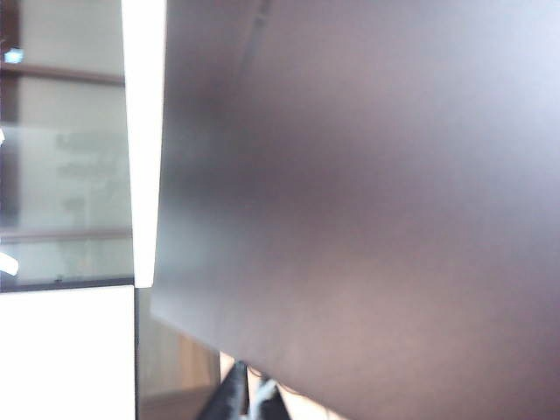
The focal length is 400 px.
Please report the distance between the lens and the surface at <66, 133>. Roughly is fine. 249 centimetres
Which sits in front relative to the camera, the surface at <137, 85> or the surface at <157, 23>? the surface at <157, 23>
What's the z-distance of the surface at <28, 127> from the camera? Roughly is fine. 241 centimetres
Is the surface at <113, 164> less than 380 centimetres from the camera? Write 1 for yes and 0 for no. 1
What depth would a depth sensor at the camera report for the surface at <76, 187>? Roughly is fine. 248 centimetres
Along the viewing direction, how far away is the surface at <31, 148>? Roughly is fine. 241 centimetres
